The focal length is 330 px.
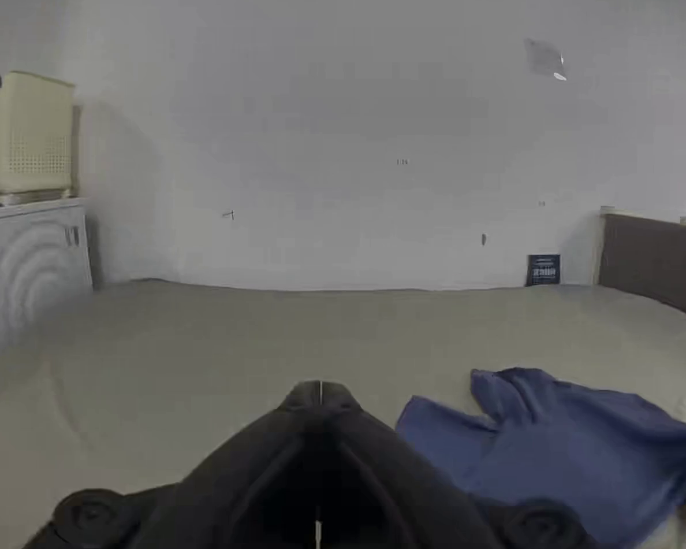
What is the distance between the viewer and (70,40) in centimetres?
88.9

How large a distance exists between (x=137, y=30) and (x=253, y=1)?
518mm

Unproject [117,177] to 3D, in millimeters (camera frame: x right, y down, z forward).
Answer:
(-921, -383, 1090)

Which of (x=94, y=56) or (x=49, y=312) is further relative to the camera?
(x=94, y=56)

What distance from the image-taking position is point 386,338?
755 millimetres

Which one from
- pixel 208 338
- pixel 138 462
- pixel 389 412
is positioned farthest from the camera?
pixel 208 338

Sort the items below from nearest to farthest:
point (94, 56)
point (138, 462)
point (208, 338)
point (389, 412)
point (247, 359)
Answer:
1. point (138, 462)
2. point (389, 412)
3. point (247, 359)
4. point (208, 338)
5. point (94, 56)

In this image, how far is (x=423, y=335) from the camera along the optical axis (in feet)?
2.552

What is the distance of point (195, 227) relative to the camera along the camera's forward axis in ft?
3.776

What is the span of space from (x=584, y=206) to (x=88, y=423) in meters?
1.745

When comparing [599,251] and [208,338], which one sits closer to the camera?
[208,338]

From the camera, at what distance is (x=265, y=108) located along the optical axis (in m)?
1.053

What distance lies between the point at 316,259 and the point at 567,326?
857mm

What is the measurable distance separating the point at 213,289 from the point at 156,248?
0.333m

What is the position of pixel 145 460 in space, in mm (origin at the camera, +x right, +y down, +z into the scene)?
(-252, 250, 335)

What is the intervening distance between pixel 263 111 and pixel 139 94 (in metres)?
0.546

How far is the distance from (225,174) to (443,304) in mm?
882

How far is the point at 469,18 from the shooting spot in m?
0.980

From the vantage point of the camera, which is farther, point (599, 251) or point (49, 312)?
point (599, 251)

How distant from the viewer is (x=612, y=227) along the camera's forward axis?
106.3cm

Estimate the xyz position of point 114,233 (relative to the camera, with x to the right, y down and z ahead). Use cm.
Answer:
(-95.8, -15.6, 114.7)

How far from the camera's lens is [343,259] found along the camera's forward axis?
1192mm

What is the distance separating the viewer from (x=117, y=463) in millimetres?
316
